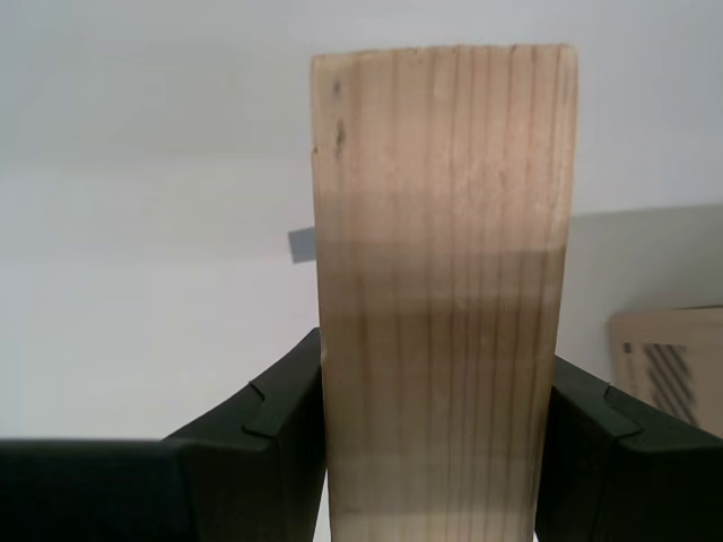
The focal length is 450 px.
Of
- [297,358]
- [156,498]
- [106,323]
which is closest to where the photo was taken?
[156,498]

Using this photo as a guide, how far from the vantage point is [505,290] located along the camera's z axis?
6.0 centimetres

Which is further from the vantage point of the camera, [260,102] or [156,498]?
[260,102]

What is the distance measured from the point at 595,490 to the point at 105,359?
31.2cm

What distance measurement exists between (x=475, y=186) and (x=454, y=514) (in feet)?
0.17

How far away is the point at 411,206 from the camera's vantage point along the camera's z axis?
0.06 m

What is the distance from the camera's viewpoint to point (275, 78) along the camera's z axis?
0.32 metres

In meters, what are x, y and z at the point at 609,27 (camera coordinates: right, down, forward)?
(0.186, -0.194, 0.345)

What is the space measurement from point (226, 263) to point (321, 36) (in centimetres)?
17.8

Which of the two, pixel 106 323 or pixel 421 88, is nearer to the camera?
pixel 421 88

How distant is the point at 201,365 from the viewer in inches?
11.68

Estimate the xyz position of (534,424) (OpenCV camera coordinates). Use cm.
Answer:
(2.5, 2.3, 6.8)

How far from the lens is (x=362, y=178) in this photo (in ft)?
0.18

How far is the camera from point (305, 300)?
11.94 inches

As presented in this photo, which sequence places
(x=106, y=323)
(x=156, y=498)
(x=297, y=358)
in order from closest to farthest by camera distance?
(x=156, y=498) → (x=297, y=358) → (x=106, y=323)

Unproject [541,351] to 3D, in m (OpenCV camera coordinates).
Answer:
(0.024, 0.011, 0.063)

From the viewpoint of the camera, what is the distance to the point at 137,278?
29.9 centimetres

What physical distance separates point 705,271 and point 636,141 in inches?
4.32

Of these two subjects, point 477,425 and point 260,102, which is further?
point 260,102

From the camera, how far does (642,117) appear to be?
339 millimetres

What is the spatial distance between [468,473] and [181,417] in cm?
27.2

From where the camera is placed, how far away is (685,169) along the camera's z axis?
13.26 inches
